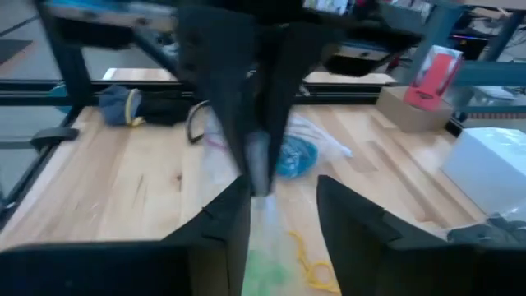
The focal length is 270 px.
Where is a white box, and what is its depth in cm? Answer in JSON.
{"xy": [485, 165], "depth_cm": 37.6}
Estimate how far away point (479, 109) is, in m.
1.644
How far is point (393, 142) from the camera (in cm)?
50.2
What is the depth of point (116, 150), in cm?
40.6
